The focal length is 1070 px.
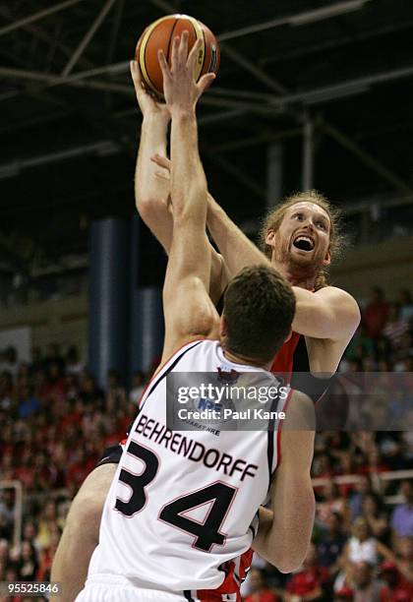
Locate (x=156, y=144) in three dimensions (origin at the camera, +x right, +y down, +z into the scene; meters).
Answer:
(-0.19, -0.61, 4.14)

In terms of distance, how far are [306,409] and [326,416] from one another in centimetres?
414

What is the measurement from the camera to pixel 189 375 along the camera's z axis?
3135mm

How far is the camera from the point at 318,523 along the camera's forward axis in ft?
34.8

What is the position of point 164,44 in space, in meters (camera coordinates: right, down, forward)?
(-0.17, -1.03, 4.30)

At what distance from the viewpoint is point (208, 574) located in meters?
3.07

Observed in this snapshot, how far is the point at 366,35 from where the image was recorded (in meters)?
15.5

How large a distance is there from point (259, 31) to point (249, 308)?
12394mm

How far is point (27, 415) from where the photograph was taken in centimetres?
1850

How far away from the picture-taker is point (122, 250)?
18656 millimetres

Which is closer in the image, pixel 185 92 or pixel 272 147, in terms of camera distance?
pixel 185 92

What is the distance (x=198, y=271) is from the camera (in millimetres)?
3406

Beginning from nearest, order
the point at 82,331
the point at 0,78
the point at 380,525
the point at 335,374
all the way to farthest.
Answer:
the point at 335,374 → the point at 380,525 → the point at 0,78 → the point at 82,331

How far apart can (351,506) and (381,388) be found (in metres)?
1.33

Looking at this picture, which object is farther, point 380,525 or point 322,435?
point 322,435

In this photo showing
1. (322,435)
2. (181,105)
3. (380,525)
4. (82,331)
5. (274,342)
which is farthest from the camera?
(82,331)

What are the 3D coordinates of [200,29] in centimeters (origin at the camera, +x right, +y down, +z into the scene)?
(-3, -110, 434)

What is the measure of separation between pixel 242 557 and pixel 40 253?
829 inches

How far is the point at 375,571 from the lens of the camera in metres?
9.60

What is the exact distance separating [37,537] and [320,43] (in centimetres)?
825

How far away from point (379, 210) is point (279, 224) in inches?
566

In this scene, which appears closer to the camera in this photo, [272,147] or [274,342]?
[274,342]

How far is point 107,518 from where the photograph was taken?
3203 millimetres
